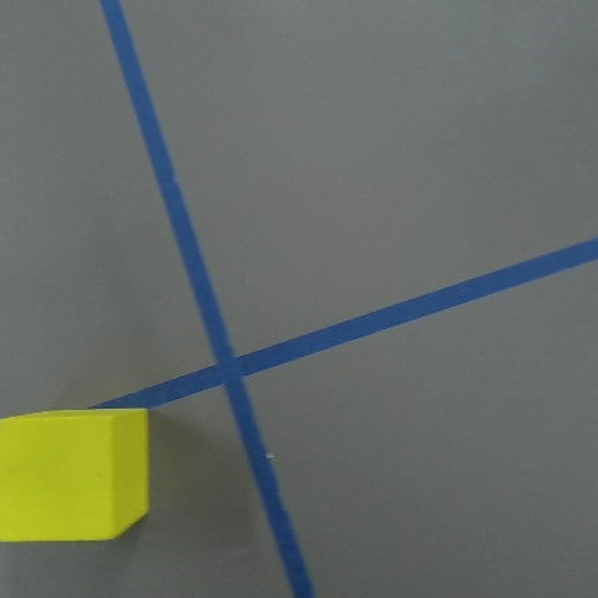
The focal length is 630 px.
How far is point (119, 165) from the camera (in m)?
0.337
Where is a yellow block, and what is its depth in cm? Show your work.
Location: (71, 469)
Endpoints: (70, 410), (72, 539)
Size in pixels = √((72 − 70)² + (539 − 410)²) = 129 px
True size ≈ 5.3 cm
Distance from the camera = focal length × true size ÷ size in pixels = 630 × 5.3 ÷ 129 = 25.9 cm
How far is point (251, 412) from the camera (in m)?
0.321
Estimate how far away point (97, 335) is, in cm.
32.9
